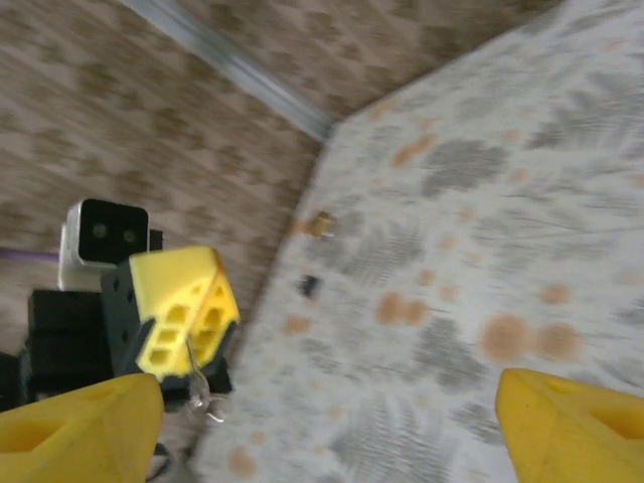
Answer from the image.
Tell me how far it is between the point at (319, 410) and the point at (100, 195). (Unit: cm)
Around 52.8 centimeters
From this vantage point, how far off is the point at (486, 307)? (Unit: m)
Around 0.343 meters
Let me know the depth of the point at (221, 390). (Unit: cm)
Around 22.5 centimeters
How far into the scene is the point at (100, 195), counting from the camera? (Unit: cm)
Around 68.5 centimeters
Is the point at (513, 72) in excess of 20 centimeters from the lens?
Yes
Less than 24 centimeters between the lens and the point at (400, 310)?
No
